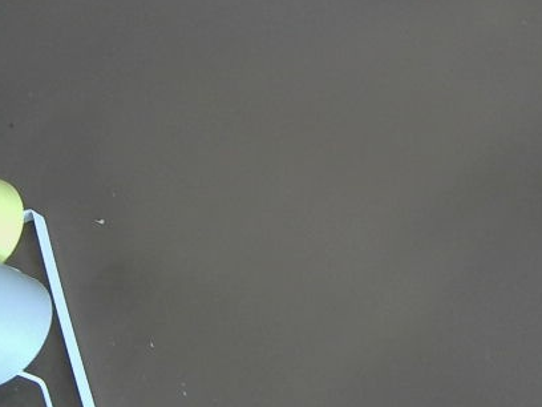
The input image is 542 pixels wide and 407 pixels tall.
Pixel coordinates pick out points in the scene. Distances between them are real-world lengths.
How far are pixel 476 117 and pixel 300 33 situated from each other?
189 mm

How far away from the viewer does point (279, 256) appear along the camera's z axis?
0.491 meters

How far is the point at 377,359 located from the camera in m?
0.434

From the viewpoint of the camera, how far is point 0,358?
0.341 metres

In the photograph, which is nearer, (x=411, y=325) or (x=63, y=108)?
(x=411, y=325)

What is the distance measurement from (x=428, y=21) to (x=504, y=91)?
0.102 m

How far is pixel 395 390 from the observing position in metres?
0.422

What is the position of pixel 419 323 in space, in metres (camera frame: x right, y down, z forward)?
(0.108, 0.087, 0.438)

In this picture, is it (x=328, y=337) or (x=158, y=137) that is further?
(x=158, y=137)

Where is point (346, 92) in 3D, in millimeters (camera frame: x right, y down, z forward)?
(67, -98, 545)

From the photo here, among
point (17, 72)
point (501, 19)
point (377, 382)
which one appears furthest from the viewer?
point (17, 72)

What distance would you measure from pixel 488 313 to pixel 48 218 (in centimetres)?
38.8

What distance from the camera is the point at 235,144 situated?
55.1 centimetres

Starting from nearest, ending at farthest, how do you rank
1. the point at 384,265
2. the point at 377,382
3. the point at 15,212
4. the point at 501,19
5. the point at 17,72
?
the point at 15,212 < the point at 377,382 < the point at 384,265 < the point at 501,19 < the point at 17,72

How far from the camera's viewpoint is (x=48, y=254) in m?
0.544

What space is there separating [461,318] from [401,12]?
294 mm

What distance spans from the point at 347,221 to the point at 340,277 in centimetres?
4.7

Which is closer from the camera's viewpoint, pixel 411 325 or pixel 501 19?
pixel 411 325

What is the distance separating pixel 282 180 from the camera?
0.522m

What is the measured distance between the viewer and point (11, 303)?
346mm

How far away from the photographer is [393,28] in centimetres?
56.3

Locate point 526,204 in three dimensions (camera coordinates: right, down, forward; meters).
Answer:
(0.194, 0.000, 0.457)

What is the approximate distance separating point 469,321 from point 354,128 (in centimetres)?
19.1
